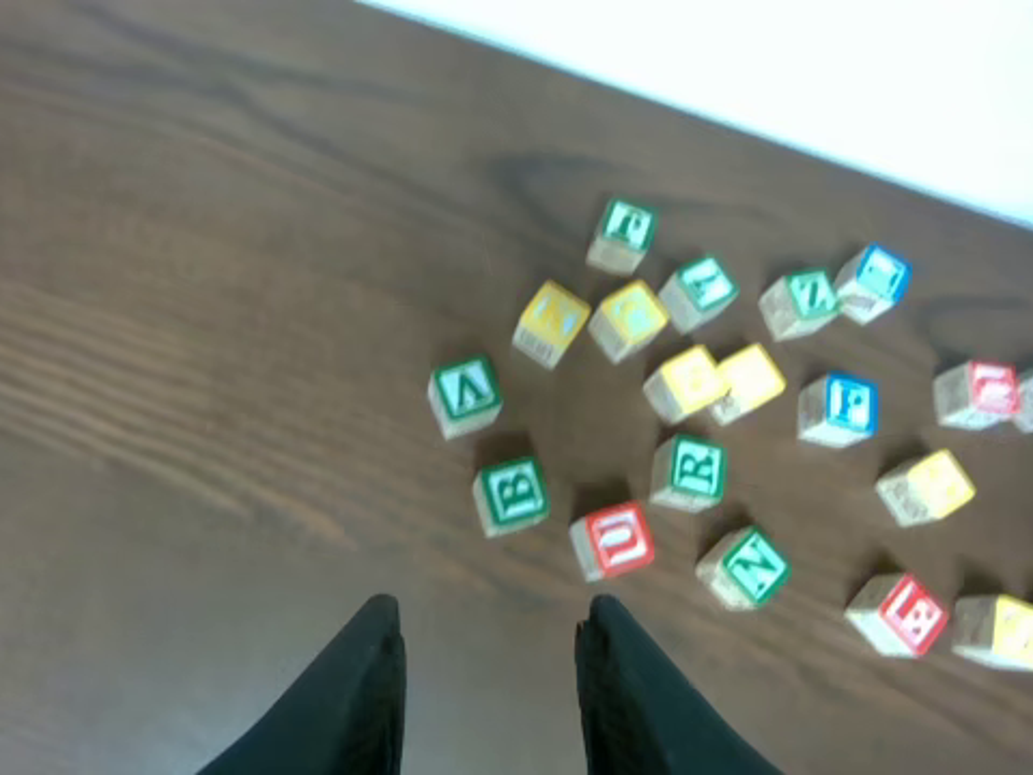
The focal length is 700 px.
Would a ruler show the cube located at (x=614, y=545) as wider than 1.6cm?
A: No
B: Yes
Answer: B
Depth estimate for the cube located at (x=614, y=545), please.
A: 21.5cm
B: 56.6cm
C: 34.9cm
Answer: C
For this image, determine the depth of the wooden block located at (x=700, y=291).
A: 20.8cm
B: 40.4cm
Answer: B
